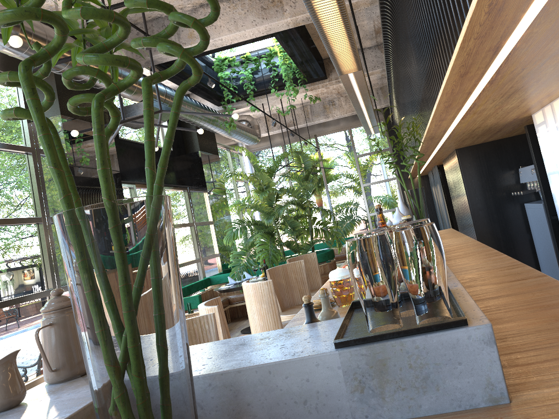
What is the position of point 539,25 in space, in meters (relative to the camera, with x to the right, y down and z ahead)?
(1.01, -0.72, 1.78)

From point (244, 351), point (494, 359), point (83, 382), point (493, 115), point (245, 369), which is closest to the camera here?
point (494, 359)

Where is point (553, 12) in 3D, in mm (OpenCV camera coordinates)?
(1002, -719, 1660)

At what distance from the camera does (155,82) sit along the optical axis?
3.45 feet

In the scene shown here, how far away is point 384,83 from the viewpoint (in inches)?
465

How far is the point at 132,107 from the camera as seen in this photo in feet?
21.9

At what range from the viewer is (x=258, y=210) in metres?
9.87

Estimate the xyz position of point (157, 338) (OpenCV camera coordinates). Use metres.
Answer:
(-0.20, 0.22, 0.86)

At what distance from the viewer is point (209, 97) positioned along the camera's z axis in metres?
8.91

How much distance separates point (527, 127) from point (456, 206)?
9.08 feet

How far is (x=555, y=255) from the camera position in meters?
5.41

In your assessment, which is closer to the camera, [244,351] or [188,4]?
[244,351]

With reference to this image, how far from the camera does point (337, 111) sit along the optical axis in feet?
40.8

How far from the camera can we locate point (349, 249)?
3.50 feet

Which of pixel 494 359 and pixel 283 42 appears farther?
pixel 283 42

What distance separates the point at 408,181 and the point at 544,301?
11414mm

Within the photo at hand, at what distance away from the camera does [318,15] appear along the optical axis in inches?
79.1

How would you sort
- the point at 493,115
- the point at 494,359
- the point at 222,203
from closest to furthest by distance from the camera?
the point at 494,359 → the point at 493,115 → the point at 222,203

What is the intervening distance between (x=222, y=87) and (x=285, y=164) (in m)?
5.23

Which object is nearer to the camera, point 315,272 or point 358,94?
point 358,94

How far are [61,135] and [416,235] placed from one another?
5.65 m

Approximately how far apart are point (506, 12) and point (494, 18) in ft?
0.16

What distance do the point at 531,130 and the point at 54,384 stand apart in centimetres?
543
